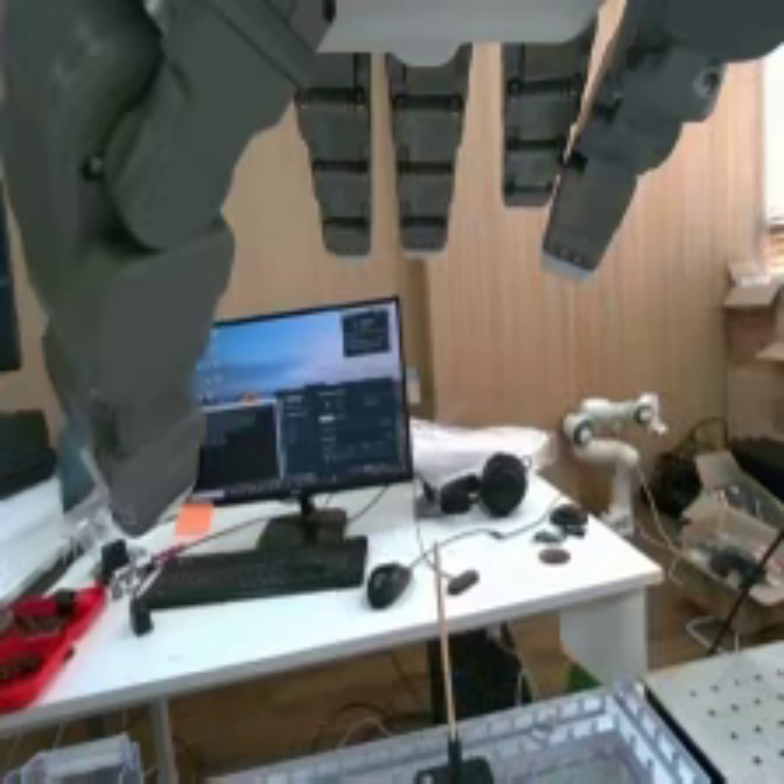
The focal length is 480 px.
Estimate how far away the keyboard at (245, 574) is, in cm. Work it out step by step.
Real span ≈ 43.2 cm
Endpoints: (153, 585), (365, 561)
Span in the image = √((365 - 153)² + (585 - 561)²) = 213 px
Distance = focal length × real span / span in the image = 480 × 43.2 / 213 = 97.4 cm
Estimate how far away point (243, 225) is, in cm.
270.9
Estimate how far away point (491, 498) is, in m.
1.087
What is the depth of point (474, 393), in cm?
270.7
